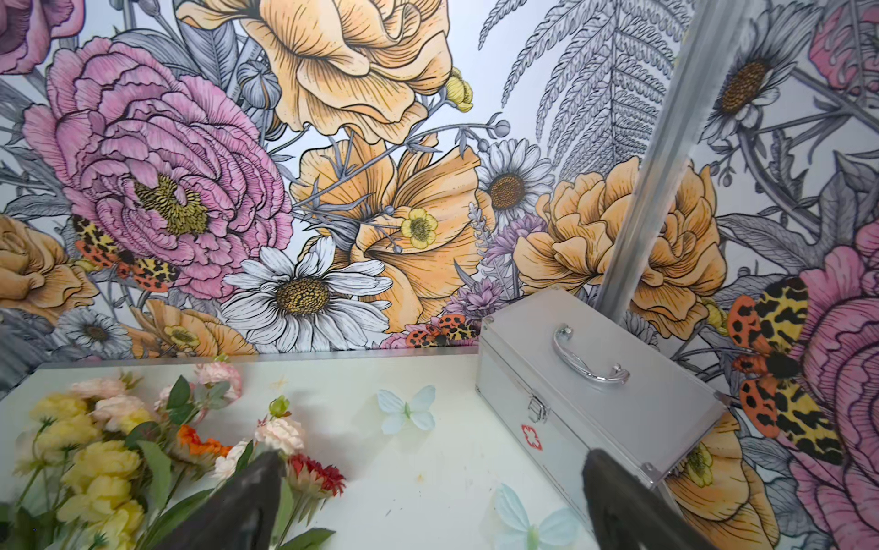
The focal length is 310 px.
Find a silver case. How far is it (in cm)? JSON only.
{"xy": [645, 419], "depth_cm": 32.7}
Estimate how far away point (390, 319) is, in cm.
62.1
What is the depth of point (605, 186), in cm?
47.9
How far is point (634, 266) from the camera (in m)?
0.503
